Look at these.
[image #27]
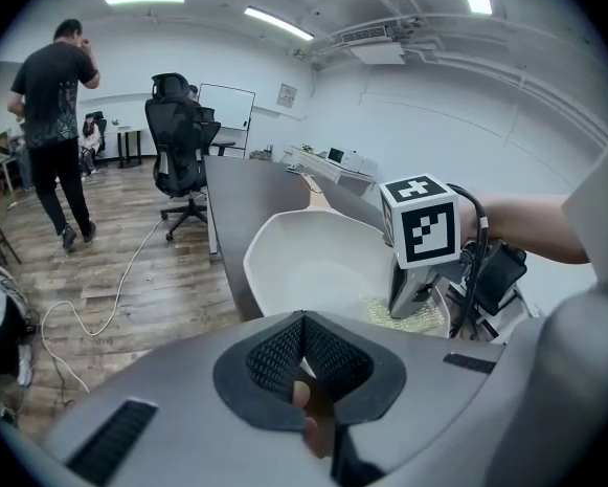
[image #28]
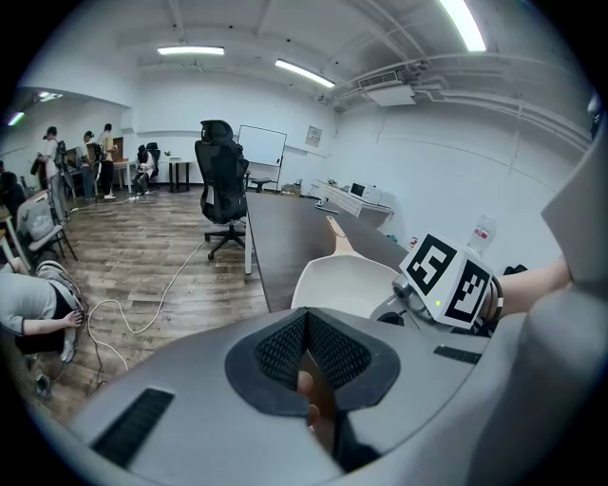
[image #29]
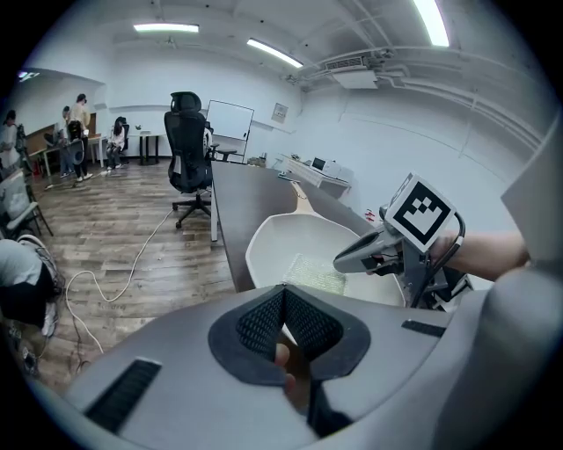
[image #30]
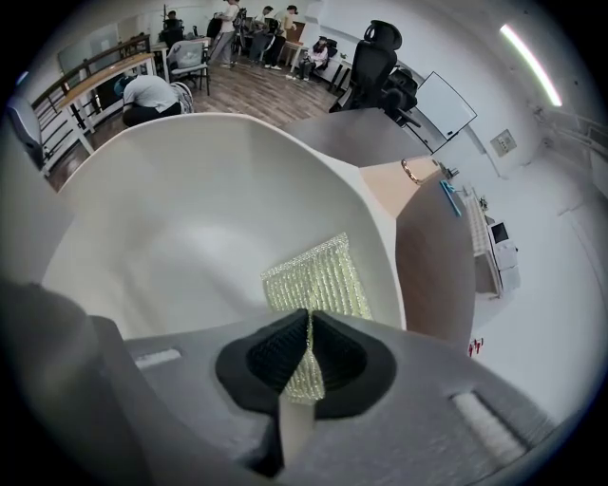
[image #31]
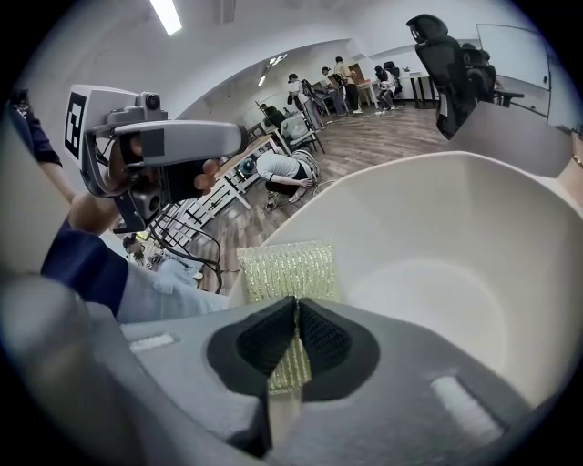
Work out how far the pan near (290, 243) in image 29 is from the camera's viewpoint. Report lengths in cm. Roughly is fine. About 33 centimetres
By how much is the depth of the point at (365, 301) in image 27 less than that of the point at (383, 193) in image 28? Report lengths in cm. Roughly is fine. 200 centimetres
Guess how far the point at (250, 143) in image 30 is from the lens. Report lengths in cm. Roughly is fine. About 11 centimetres
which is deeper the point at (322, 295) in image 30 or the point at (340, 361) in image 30 The point at (322, 295) in image 30
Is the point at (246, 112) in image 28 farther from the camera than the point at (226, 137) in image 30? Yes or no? Yes
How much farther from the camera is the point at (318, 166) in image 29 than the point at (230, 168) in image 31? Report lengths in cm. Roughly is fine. 36 centimetres
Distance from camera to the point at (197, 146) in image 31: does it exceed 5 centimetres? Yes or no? Yes
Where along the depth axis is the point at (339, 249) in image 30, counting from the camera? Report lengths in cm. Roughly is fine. About 12 centimetres
